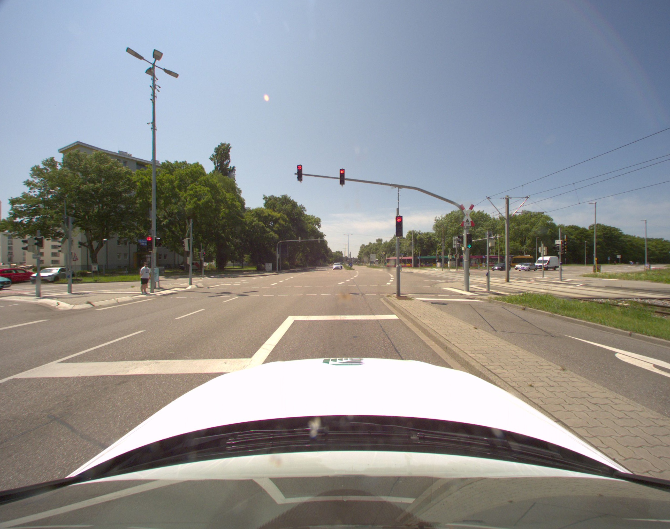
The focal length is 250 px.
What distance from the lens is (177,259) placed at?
57.6 m

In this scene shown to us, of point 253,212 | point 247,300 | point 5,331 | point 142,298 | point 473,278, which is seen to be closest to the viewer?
point 5,331

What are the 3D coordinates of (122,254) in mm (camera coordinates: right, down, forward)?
(-43626, -1764, 50246)

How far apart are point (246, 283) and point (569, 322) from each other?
62.5 feet

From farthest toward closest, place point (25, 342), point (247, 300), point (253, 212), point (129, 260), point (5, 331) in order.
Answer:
1. point (129, 260)
2. point (253, 212)
3. point (247, 300)
4. point (5, 331)
5. point (25, 342)

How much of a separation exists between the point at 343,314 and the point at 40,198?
164 feet

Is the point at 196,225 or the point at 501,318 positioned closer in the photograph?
the point at 501,318

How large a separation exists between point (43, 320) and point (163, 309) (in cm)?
294

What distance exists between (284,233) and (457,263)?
48.3 m

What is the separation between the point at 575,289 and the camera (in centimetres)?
1529

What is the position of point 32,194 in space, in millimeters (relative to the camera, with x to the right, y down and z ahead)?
(-40937, -9077, 33392)

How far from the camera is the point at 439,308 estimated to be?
803cm

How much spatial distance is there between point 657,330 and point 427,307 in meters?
4.68

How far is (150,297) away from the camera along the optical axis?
12.3 meters

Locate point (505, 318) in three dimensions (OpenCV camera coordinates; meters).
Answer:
(4.54, 1.49, 6.83)

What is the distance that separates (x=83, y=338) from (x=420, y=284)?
16643 mm

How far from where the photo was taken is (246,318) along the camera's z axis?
700 centimetres

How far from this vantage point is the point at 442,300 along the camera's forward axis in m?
9.97

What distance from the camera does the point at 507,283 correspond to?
1963 cm

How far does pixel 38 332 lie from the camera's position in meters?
6.11

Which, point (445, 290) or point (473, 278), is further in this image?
point (473, 278)

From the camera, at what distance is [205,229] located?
44.2 m

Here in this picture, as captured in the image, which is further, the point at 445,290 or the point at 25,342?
the point at 445,290
